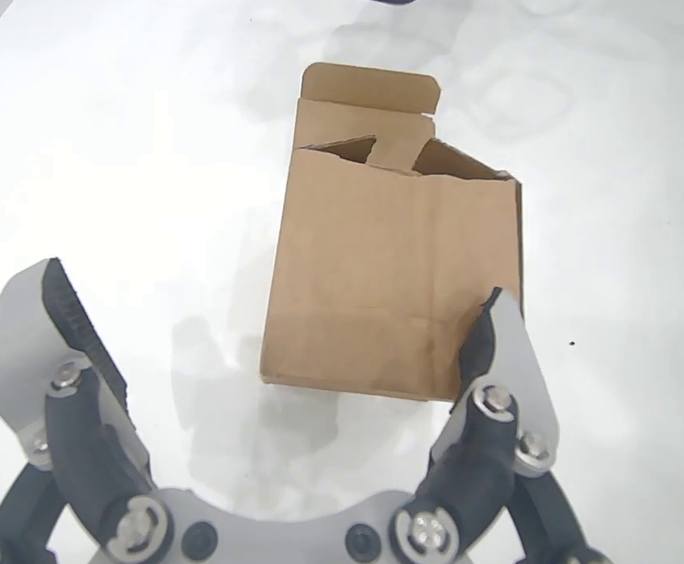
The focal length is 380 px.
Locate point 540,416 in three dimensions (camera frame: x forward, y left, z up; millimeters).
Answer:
(89, -43, -30)

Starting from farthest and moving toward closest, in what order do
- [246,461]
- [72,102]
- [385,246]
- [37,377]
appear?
[72,102] → [246,461] → [385,246] → [37,377]

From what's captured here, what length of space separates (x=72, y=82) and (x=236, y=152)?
12.8 centimetres

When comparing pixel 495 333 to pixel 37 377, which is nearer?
pixel 37 377

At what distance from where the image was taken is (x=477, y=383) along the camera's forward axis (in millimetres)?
92

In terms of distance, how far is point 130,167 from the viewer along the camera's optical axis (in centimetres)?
21.1

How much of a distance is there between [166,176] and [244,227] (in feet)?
0.192

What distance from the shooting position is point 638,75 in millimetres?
274

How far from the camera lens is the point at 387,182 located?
0.135 metres

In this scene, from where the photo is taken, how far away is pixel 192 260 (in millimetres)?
199

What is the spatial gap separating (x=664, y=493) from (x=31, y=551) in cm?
26.0

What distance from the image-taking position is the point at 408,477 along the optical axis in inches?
7.20

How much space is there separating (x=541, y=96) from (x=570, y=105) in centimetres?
1.9

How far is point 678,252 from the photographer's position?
0.238m

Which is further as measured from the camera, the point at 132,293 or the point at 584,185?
the point at 584,185

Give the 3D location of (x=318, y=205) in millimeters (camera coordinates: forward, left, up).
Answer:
(128, 8, 26)

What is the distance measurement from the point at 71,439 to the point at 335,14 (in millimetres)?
298

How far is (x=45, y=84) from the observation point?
0.220m

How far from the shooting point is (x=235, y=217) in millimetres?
209

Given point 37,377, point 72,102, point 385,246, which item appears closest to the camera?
point 37,377

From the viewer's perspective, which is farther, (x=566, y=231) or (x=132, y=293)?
(x=566, y=231)

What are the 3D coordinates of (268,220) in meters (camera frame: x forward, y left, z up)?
(0.211, 0.041, 0.034)

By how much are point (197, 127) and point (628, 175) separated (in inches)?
10.54
